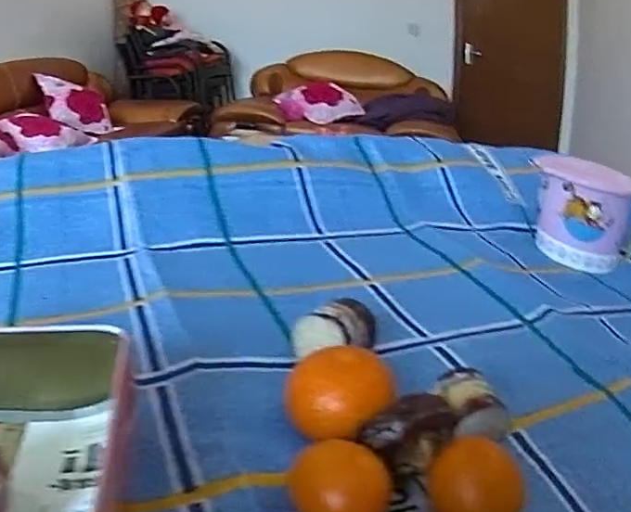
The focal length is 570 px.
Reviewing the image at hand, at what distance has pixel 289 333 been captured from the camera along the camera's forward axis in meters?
0.315

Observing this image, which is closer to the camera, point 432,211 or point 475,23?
point 432,211

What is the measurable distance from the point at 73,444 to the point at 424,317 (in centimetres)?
22.3

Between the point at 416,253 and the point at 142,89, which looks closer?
the point at 416,253

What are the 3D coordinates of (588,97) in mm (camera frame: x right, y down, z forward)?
(2109, -1260, 3829)

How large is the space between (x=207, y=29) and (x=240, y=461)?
14.682 ft

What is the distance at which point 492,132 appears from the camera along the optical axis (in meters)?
4.204

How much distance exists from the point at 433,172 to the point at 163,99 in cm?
367.3

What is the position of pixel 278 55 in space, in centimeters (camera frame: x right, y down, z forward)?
(-19.6, -155.4, 421.4)

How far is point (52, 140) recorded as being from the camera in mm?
2358

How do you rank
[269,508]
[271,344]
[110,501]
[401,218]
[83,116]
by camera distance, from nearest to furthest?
[110,501] < [269,508] < [271,344] < [401,218] < [83,116]

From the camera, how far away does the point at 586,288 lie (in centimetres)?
43.6

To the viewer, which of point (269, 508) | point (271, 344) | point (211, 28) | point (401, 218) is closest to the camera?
point (269, 508)

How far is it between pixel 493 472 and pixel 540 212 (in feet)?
1.239

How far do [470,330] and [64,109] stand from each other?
292.2 cm

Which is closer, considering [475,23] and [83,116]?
[83,116]

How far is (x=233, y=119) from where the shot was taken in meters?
3.448

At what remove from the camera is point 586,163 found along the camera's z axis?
0.515 m

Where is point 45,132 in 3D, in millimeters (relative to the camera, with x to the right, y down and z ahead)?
(-1194, -624, 2390)

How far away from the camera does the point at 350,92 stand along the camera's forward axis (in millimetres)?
3808

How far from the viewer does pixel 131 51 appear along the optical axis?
383.2cm

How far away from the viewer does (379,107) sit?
3566 millimetres

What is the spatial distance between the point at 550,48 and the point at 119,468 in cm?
458.4
